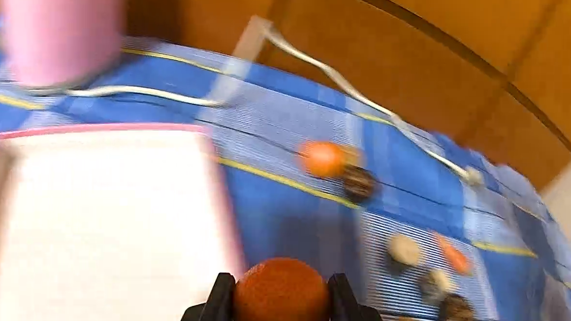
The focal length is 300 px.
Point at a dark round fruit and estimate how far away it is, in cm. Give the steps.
Pixel: (359, 182)
Opposite edges: (342, 173), (373, 194)
Span in the image = sqrt((373 - 342)^2 + (194 - 173)^2) = 37 px
Physical span ≈ 3.6 cm
Depth = focal length * physical span / span in the image = 300 * 3.6 / 37 = 29.2 cm
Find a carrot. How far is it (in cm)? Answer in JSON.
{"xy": [452, 254], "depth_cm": 28.4}
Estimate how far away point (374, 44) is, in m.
0.38
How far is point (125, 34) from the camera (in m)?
0.37
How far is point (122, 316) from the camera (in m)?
0.15
